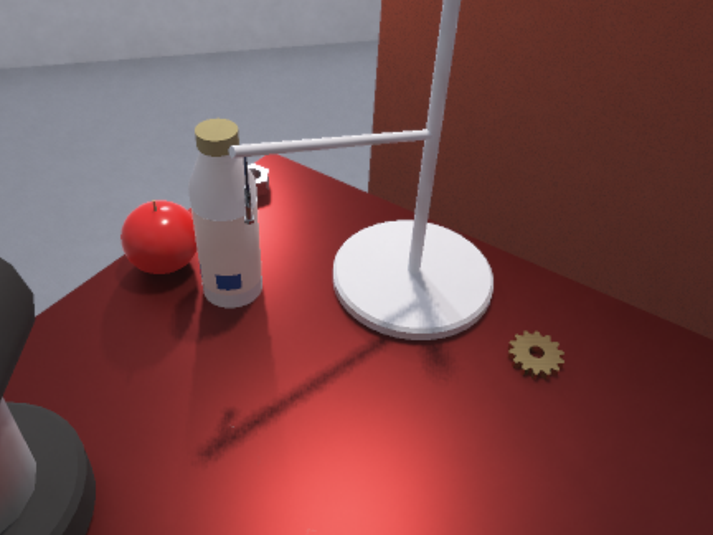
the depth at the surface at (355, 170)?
It's 2213 mm away.
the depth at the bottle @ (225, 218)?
It's 485 mm away.
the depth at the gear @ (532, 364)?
It's 512 mm away.
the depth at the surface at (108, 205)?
It's 2016 mm away.
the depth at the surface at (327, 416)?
It's 478 mm away.
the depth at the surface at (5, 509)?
It's 370 mm away.
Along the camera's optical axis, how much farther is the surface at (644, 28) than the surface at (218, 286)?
Around 127 mm, I think.
